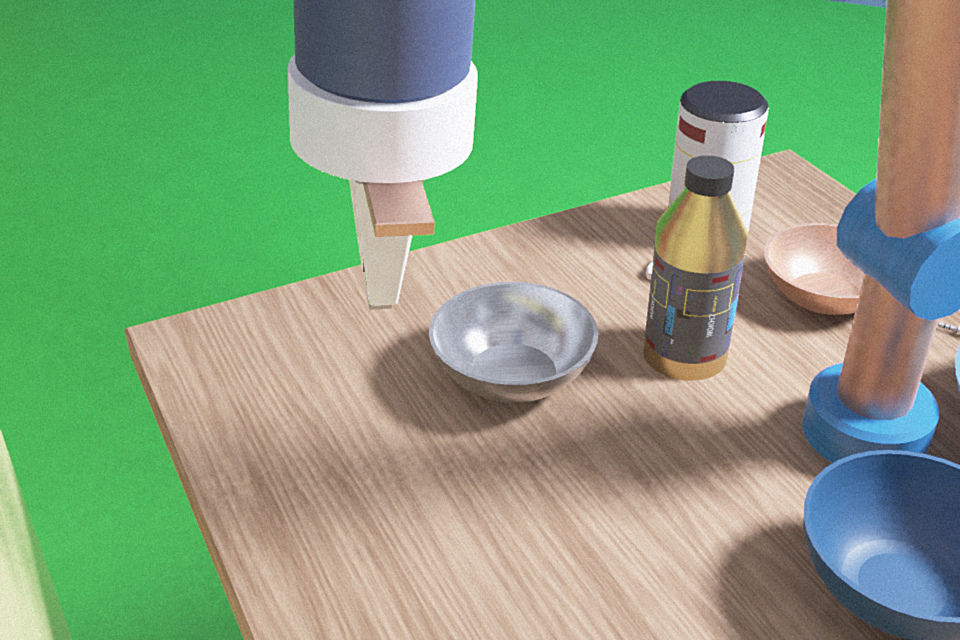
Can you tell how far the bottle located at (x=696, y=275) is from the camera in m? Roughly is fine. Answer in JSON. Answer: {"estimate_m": 0.73}
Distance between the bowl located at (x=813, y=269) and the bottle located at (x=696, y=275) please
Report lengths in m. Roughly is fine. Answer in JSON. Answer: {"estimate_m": 0.19}
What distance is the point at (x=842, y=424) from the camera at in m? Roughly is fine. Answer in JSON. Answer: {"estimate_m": 0.70}
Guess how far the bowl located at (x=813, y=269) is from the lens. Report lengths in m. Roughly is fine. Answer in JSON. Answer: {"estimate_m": 0.89}
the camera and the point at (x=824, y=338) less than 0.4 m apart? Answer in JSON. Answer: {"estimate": false}
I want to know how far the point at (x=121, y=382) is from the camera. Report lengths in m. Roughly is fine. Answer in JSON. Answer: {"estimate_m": 2.16}
